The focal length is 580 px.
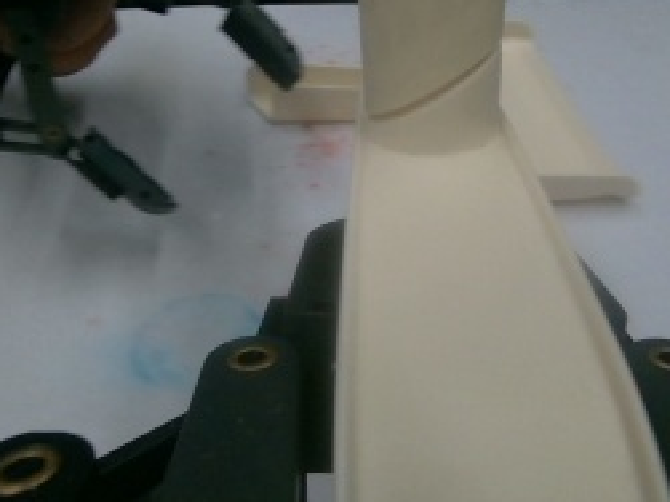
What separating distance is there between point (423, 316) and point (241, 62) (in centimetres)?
31.5

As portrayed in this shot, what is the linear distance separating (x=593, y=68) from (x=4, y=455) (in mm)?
395

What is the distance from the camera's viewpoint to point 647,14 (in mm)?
434

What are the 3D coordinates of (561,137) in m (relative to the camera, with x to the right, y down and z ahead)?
(0.123, -0.061, 0.304)

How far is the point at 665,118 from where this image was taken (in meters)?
0.33

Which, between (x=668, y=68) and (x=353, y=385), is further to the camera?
(x=668, y=68)

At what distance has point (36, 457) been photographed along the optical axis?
0.06 metres

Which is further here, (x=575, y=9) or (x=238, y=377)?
(x=575, y=9)

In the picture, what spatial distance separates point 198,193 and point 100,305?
0.235ft

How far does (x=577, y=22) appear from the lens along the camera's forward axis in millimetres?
420

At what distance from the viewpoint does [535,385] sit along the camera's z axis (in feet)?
0.22

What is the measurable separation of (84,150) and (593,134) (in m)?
0.26

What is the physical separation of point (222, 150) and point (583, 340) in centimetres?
24.7

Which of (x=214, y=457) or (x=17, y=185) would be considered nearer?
(x=214, y=457)

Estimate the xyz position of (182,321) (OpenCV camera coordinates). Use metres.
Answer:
(-0.055, 0.026, 0.217)

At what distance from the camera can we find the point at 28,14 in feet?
0.69

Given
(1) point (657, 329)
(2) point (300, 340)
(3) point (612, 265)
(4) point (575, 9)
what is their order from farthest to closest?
(4) point (575, 9)
(3) point (612, 265)
(1) point (657, 329)
(2) point (300, 340)

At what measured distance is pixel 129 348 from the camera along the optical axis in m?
0.21

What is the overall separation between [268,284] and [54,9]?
126 millimetres

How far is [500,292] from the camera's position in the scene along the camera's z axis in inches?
3.13

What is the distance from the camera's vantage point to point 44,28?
21.5cm

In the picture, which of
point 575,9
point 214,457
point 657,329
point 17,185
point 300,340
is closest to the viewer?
point 214,457

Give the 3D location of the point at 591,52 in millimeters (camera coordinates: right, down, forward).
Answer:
(177, -138, 386)
